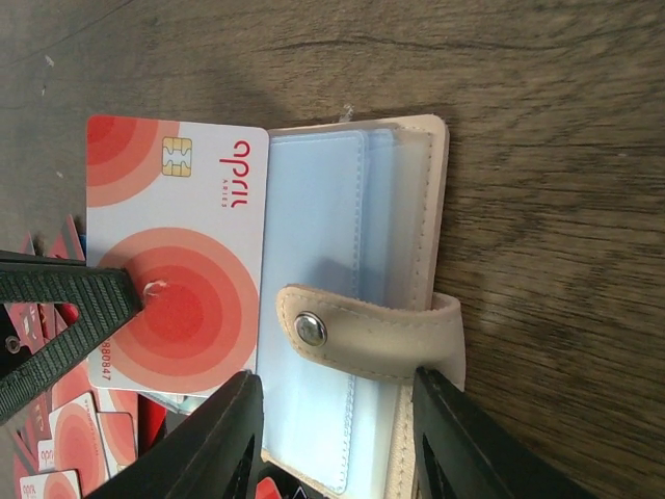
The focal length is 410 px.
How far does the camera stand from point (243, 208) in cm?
11.8

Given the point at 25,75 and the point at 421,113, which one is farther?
the point at 25,75

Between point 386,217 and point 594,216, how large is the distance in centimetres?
4.2

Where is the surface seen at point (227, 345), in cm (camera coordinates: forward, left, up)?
(12.5, 3.2, -3.0)

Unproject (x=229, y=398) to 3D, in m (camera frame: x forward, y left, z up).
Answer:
(0.077, 0.019, -0.028)

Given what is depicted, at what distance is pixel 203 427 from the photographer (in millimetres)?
66

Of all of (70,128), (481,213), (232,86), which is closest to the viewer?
(481,213)

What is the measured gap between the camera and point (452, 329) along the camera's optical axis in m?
0.087

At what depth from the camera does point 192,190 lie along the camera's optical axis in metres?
0.116

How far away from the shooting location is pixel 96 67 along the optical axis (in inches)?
8.15

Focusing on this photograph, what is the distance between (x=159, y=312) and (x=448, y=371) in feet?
0.284

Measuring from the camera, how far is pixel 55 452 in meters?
0.221

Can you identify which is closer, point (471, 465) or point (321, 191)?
point (471, 465)

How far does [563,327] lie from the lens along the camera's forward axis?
80mm

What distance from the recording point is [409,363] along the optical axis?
0.297ft

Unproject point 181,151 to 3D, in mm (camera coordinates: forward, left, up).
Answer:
(114, 42, 28)

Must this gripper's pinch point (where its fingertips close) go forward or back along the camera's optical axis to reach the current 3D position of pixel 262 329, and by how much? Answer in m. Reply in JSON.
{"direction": "forward", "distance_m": 0.028}

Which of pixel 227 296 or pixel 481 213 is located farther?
pixel 227 296

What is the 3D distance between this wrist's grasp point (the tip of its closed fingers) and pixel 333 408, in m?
0.014

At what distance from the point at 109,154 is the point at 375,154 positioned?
0.077 m

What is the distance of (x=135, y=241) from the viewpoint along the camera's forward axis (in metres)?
0.120

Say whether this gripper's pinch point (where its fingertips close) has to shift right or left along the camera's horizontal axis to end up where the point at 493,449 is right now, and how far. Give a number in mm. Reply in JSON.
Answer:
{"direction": "right", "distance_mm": 22}

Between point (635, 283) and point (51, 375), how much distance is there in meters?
0.146

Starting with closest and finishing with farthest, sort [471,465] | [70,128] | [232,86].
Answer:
1. [471,465]
2. [232,86]
3. [70,128]

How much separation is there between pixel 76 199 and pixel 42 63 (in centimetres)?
10.1

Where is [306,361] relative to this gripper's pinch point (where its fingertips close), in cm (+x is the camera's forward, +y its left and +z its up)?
(1.7, 0.8, 0.3)

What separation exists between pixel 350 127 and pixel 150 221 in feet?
0.211
